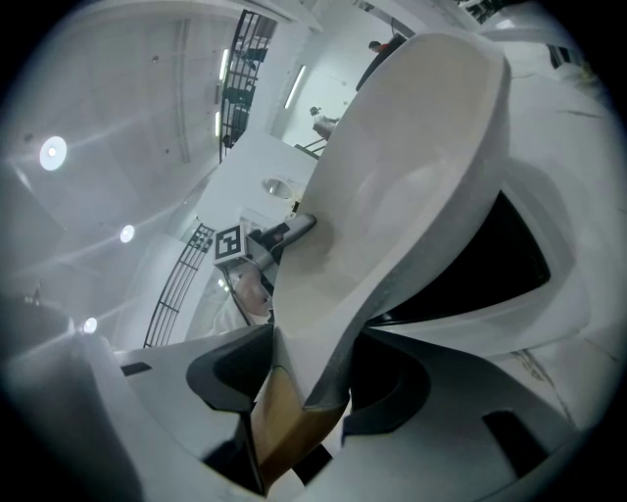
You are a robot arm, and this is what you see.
The range from the camera to the point at (204,263) is 4.29 meters.
The camera is separated from the point at (336,117) by 3.01 meters.
Of the point at (278,256) and the point at (293,151), the camera is farther from the point at (293,151).
Seen from the camera, the point at (276,231) lies at a depth of 0.25 meters.
The distance from the camera to the point at (218,234) is 0.24 meters.
The camera sees the point at (198,284) at a depth of 4.01 meters.
